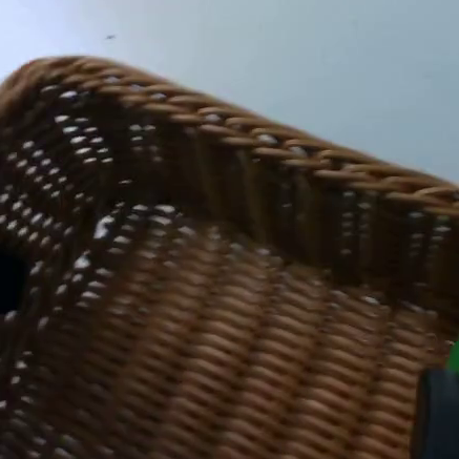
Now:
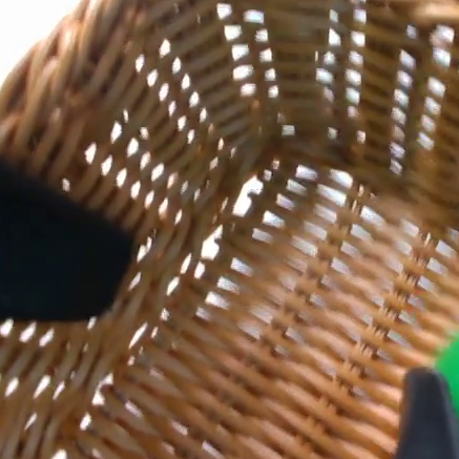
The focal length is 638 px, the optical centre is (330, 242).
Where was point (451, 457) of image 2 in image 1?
on the gripper
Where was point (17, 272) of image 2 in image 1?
out of view
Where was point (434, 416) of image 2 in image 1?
on the gripper
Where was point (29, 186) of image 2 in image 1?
out of view
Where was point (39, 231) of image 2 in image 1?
out of view
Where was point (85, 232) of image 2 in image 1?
out of view
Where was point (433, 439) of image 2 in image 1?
on the gripper
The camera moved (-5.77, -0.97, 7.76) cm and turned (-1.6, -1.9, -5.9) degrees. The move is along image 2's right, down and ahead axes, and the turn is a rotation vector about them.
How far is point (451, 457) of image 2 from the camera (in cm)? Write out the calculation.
In image 1: it moves with the camera, so can't triangulate
Depth by eye ≈ 8.7 cm
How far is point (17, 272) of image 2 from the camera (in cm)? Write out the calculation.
In image 1: out of view, so can't triangulate
Depth by eye ≈ 13.0 cm
